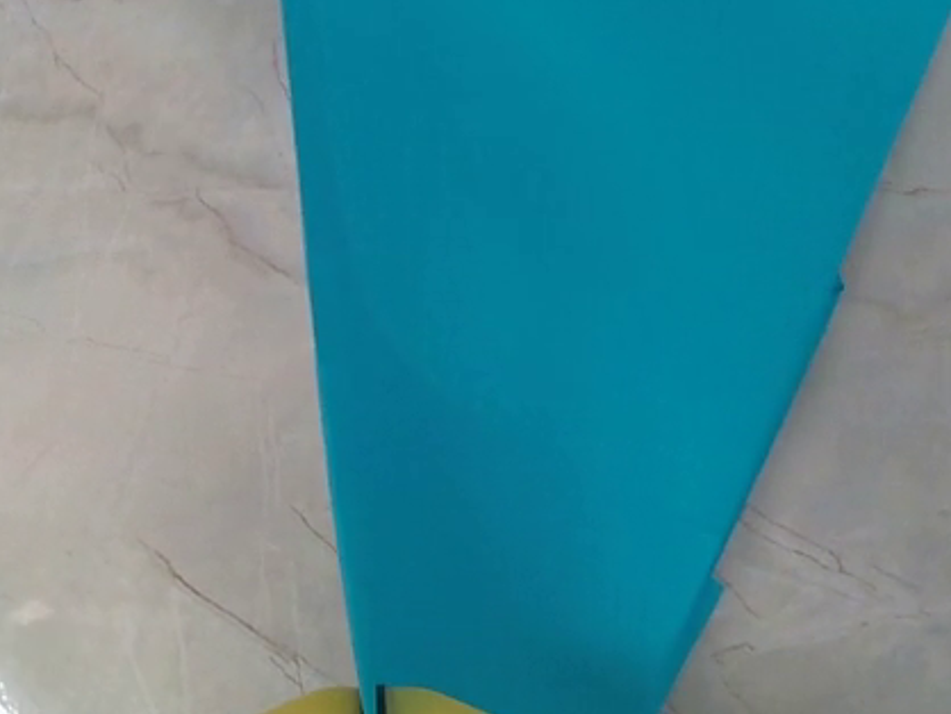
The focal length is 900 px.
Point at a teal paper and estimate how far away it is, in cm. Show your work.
Position in the image: (604, 87)
Endpoints: (298, 148), (811, 354)
Size in pixels = sqrt((811 - 298)**2 + (354 - 148)**2) = 553 px
True size ~ 8.4 cm
Distance from the camera = focal length * true size / size in pixels = 900 * 8.4 / 553 = 13.7 cm
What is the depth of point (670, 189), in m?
0.129
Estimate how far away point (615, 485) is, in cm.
11.9
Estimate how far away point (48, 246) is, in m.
0.153
